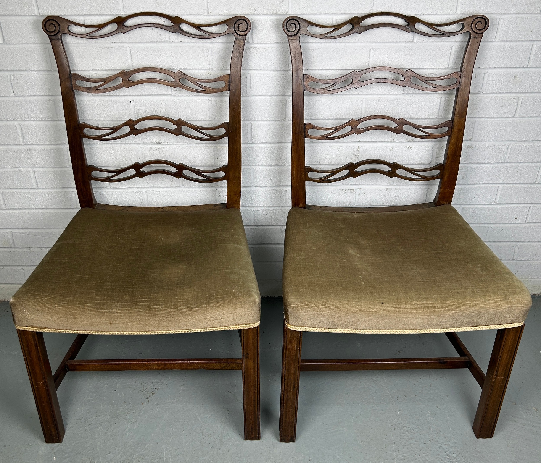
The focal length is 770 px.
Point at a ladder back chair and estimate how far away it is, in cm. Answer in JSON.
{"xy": [144, 242], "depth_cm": 186.2}
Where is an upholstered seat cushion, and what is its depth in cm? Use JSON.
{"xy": [143, 275], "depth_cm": 173.7}
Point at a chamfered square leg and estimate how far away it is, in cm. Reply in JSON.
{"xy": [289, 383], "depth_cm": 178.2}
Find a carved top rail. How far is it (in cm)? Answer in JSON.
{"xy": [130, 24], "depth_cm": 192.4}
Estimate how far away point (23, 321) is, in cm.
165.6
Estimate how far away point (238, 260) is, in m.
1.773
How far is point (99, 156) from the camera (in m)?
2.080
